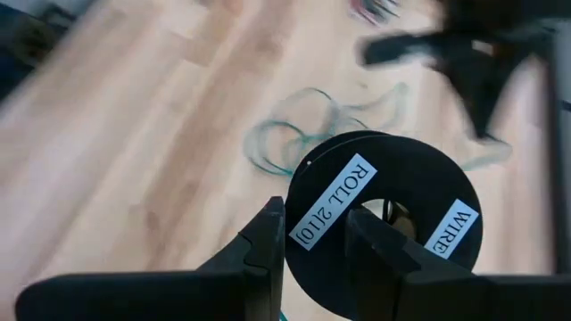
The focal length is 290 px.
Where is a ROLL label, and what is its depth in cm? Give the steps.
Pixel: (358, 173)
Endpoints: (298, 242), (367, 161)
Apparent size = √((367 − 298)² + (242 − 161)²) = 106 px
Real size ≈ 3.7 cm
Depth = focal length × real size / apparent size = 290 × 3.7 / 106 = 10.1 cm
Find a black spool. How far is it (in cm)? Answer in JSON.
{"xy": [419, 179], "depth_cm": 10.2}
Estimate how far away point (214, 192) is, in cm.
34.6
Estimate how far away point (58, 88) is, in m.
0.354
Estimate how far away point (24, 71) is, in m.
0.351
